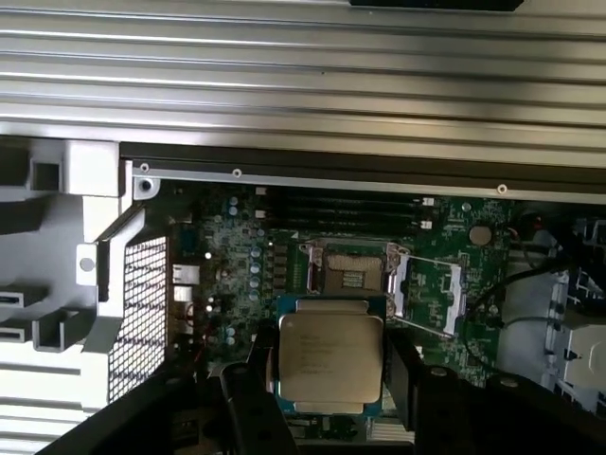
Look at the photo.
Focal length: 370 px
- what is distance of the small square cpu at pixel (331, 336) to the camera
A rough figure will do.
- The small square cpu at pixel (331, 336) sits about 14 centimeters away.
- check: width of the small square cpu at pixel (331, 336) < 2 centimeters?
- No.
